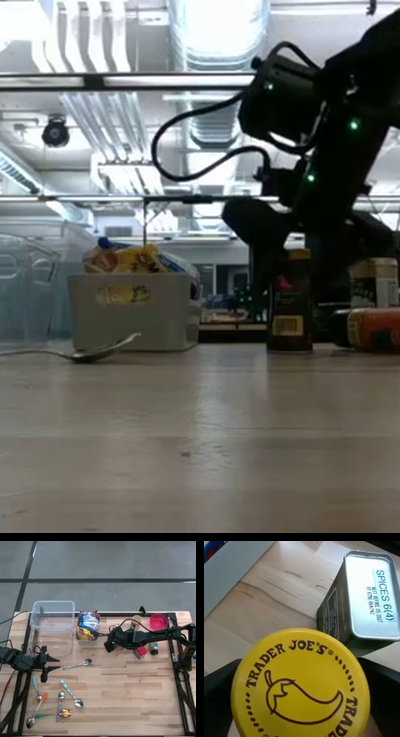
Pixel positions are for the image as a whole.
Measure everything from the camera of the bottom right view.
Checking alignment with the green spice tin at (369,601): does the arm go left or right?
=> Right!
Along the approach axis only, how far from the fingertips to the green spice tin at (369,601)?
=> 0.4 in more.
